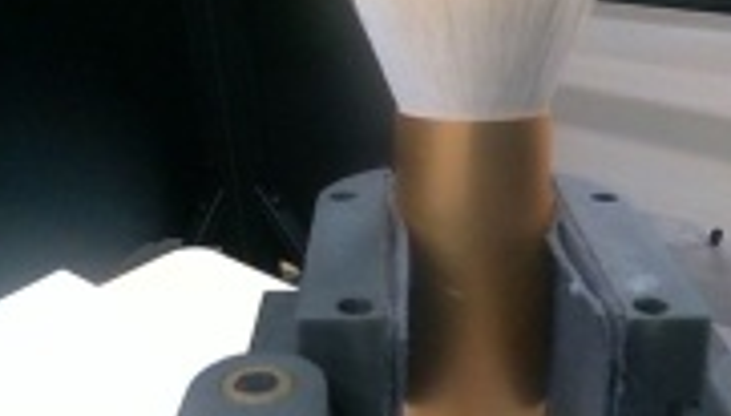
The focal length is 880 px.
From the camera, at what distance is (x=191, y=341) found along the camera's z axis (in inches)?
20.00

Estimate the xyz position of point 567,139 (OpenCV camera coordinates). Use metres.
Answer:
(0.362, -0.123, 1.561)

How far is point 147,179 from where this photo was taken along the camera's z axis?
5.276ft

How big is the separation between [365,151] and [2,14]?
1.960ft

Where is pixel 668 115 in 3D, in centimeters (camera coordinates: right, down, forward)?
(49.4, -15.1, 141.1)

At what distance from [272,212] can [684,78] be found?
0.748 m

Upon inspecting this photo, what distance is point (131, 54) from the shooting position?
1530mm

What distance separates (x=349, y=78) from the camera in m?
1.364

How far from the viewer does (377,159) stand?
1.391 metres

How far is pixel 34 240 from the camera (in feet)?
4.865

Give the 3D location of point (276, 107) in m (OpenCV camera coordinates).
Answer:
(-0.152, -0.175, 1.520)

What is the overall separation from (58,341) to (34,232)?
1.027 m

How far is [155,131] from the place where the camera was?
1593 millimetres

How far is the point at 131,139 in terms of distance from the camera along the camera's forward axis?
1561 mm

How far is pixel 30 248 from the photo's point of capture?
148.3 cm
